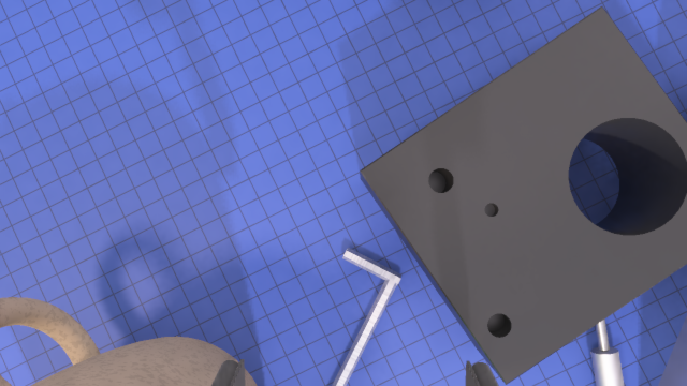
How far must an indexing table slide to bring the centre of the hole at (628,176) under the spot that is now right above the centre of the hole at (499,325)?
0.066 meters
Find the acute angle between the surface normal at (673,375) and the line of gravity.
90 deg
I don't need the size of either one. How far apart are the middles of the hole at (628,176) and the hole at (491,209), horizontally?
0.046 meters
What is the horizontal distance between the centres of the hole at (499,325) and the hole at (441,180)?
0.052 meters
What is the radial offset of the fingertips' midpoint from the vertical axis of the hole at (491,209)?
0.069 meters
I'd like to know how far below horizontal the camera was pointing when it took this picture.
87 deg
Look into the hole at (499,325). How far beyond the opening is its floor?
0.008 meters
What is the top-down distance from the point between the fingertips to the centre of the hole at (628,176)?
0.111 meters
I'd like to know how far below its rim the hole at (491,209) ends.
0.005 meters
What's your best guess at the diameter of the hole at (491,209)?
0.005 meters
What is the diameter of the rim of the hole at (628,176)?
0.039 meters
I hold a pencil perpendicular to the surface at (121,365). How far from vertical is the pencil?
89 deg
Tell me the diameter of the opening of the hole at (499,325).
0.008 meters
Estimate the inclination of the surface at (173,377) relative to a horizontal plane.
88 deg
